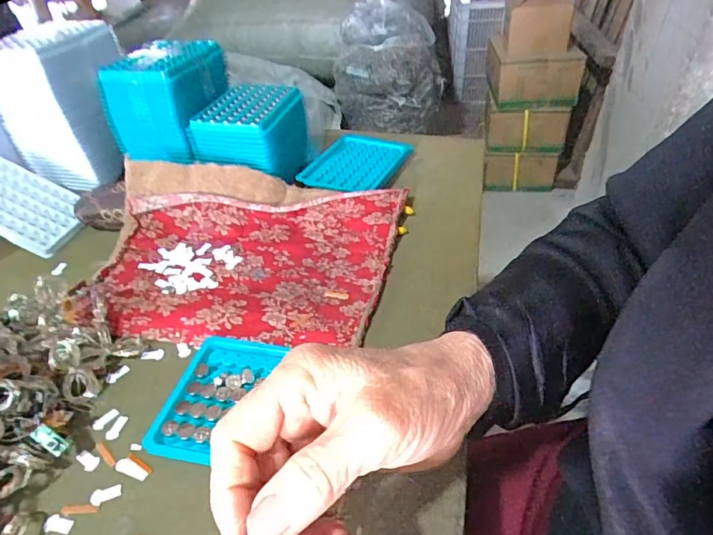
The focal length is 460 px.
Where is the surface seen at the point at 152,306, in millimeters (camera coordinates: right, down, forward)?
(-178, 34, 399)

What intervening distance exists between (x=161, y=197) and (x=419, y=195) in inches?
10.92

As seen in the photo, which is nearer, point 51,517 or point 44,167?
point 51,517

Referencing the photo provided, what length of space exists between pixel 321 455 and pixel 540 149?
1.94 meters

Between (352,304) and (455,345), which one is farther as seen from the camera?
(352,304)

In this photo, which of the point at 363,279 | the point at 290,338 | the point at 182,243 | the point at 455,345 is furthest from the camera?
the point at 182,243

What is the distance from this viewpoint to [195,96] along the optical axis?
1.652 ft

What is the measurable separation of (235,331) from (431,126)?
1820mm

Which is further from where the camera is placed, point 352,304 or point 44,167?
point 44,167

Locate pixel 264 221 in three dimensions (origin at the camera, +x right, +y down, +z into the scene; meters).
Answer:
(-0.098, -0.049, 0.487)

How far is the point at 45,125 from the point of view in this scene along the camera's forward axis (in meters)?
0.52

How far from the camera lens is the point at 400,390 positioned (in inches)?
7.18

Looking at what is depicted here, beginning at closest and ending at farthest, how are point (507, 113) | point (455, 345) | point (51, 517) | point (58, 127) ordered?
point (455, 345) < point (51, 517) < point (58, 127) < point (507, 113)

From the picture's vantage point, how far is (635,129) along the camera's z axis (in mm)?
1225

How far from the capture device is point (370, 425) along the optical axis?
16.9 centimetres

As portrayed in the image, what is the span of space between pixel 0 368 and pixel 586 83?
1981 mm

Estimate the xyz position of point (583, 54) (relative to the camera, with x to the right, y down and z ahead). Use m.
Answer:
(0.848, -0.795, 1.696)

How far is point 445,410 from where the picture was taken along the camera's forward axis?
0.19 metres

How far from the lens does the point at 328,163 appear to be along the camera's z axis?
1.873 feet

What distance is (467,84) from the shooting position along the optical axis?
8.411 feet

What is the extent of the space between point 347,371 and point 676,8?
1328 mm

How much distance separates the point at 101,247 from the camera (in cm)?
49.0

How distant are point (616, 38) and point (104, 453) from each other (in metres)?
2.10
